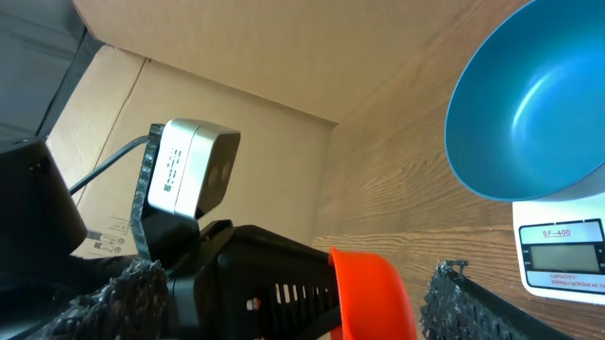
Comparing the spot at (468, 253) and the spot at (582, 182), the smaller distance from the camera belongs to the spot at (582, 182).
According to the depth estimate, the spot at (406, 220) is 517 mm from the camera.
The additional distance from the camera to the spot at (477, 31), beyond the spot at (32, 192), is 322 mm.
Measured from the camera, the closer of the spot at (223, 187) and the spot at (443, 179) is the spot at (223, 187).
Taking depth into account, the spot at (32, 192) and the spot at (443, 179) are 458 mm apart.
